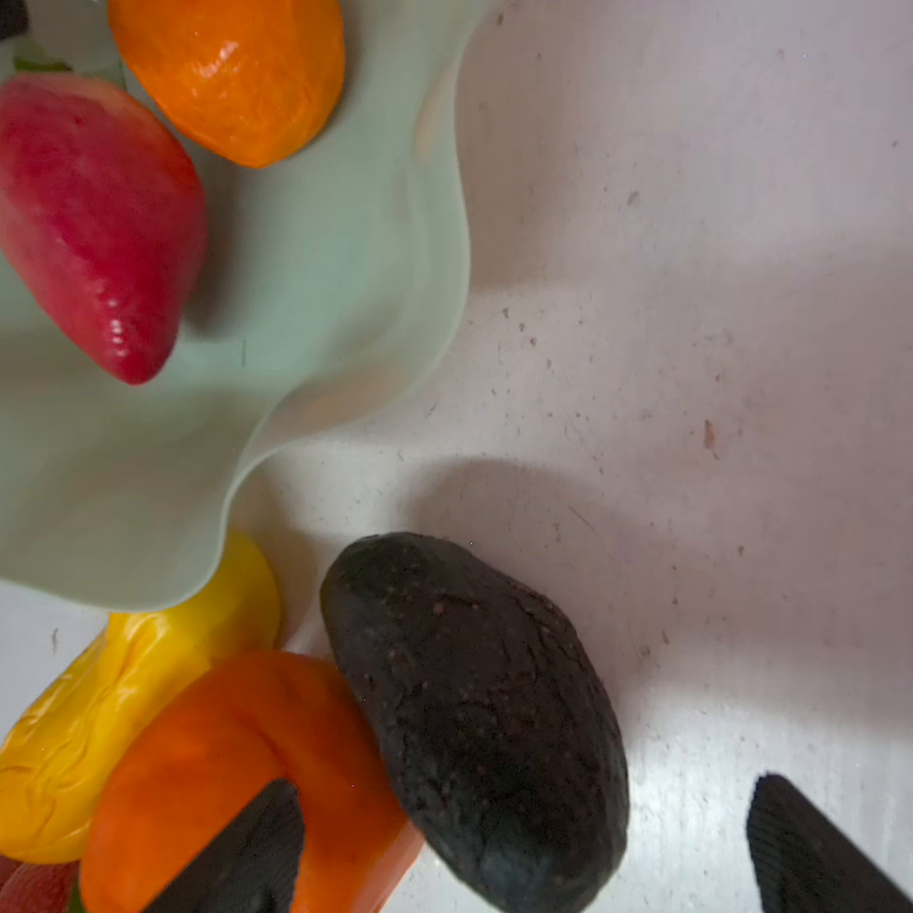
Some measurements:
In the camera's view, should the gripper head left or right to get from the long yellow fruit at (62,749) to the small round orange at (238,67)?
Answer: Right.
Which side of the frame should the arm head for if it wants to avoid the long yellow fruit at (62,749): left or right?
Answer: Right.
